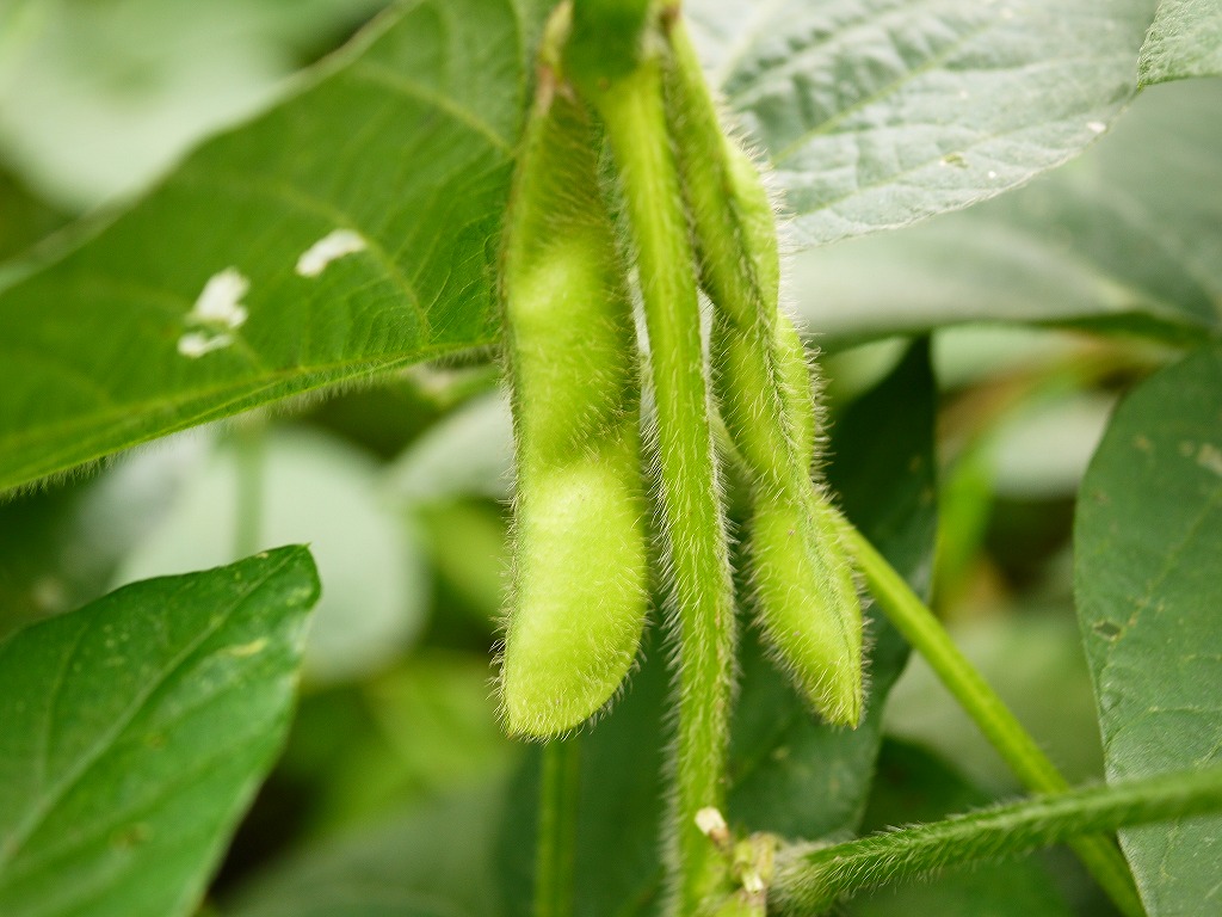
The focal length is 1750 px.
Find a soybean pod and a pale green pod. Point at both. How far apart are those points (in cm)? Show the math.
Soybean pod: pixel (569, 431), depth ≈ 12.8 cm
Pale green pod: pixel (765, 405), depth ≈ 12.8 cm
Difference across the image ≈ 1.4 cm
Depth difference = 12.8 - 12.8 = 0.0 cm
Distance = √(difference across the image² + depth difference²) = √(1.4² + 0.0²) = 1.4 cm
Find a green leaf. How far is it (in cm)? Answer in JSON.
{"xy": [303, 514], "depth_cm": 27.1}
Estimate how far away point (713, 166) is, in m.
0.12
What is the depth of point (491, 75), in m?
0.13
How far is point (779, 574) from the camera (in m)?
0.13
